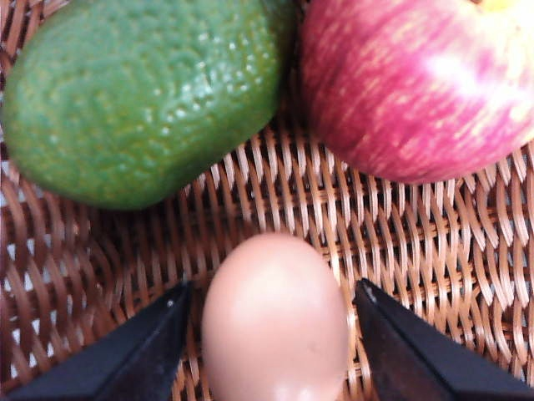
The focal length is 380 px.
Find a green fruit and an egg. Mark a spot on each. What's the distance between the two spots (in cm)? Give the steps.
Green fruit: pixel (130, 93), depth ≈ 8.1 cm
Egg: pixel (275, 329), depth ≈ 10.0 cm
Offset across the image ≈ 6.5 cm
Depth offset = 10.0 − 8.1 = 1.9 cm
Distance = √(offset across the image² + depth offset²) = √(6.5² + 1.9²) = 6.8 cm
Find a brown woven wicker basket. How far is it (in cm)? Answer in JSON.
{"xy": [447, 246], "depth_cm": 14.7}
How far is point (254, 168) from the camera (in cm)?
13.8
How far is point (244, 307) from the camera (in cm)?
10.1
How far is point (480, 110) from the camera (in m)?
0.077
